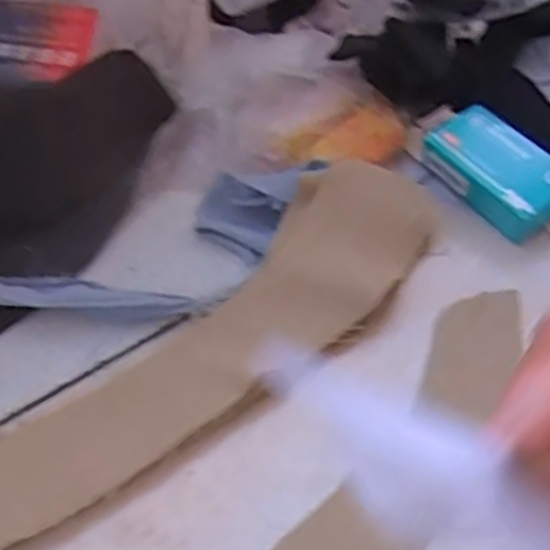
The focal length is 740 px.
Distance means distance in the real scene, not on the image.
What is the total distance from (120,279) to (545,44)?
0.410 m

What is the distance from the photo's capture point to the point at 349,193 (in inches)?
20.16

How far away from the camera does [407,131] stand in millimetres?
580

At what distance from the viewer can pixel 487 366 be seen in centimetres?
46.4

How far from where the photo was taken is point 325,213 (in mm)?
503

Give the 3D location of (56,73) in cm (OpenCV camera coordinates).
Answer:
(-16.7, -15.4, 57.3)

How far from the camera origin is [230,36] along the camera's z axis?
2.001 ft

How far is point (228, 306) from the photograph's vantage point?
0.477 meters

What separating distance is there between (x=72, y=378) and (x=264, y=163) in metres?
0.212

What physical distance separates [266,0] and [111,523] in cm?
45.2

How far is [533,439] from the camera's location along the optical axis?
5.87 inches

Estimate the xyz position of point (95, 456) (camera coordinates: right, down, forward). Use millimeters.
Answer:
(-103, 104, 415)

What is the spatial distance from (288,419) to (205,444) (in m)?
0.053

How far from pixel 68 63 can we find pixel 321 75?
7.76 inches

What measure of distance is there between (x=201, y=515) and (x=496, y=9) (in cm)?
42.7

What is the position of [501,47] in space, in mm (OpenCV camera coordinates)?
(190, -190, 643)

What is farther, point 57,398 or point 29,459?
point 57,398

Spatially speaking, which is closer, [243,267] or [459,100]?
[243,267]

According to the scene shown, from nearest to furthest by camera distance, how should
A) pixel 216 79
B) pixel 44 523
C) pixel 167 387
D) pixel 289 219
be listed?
pixel 44 523 < pixel 167 387 < pixel 289 219 < pixel 216 79

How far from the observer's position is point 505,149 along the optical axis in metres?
0.545

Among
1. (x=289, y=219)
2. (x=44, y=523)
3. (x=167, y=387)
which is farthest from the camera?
(x=289, y=219)

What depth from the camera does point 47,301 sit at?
1.551ft
